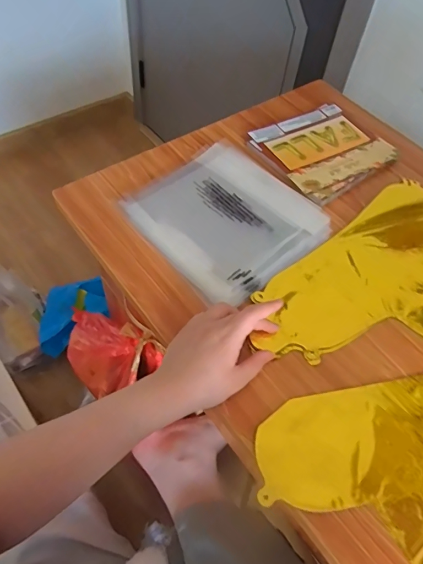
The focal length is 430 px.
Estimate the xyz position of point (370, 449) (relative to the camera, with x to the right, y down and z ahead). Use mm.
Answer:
(163, 171, 441)

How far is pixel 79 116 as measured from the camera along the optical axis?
173.2 centimetres

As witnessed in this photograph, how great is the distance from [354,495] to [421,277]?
0.959 ft

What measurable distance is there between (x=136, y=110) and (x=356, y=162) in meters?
1.367

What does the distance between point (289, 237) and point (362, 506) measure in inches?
12.95

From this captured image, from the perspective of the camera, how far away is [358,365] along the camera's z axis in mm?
491

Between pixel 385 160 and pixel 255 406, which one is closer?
pixel 255 406

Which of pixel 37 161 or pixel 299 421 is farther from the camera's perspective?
pixel 37 161

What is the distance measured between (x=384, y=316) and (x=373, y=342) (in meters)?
0.039

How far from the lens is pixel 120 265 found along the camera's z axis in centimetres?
55.0

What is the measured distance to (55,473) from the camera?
1.371ft

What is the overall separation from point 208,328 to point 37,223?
1.442 m

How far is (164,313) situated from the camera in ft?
1.683

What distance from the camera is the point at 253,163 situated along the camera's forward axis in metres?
0.646

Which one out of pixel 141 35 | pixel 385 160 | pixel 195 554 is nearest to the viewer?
pixel 195 554

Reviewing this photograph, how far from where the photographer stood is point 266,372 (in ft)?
1.558

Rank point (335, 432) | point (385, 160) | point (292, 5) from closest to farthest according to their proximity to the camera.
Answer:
1. point (335, 432)
2. point (385, 160)
3. point (292, 5)

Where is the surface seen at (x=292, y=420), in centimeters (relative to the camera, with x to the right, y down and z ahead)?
(8.5, 14.5, 45.2)

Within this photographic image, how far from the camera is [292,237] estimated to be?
1.930ft

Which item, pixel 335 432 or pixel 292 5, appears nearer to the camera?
pixel 335 432

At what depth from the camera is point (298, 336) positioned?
505mm

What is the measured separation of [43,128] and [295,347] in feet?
5.186

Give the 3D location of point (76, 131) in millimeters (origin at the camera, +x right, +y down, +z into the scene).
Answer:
(-537, -599, 1717)
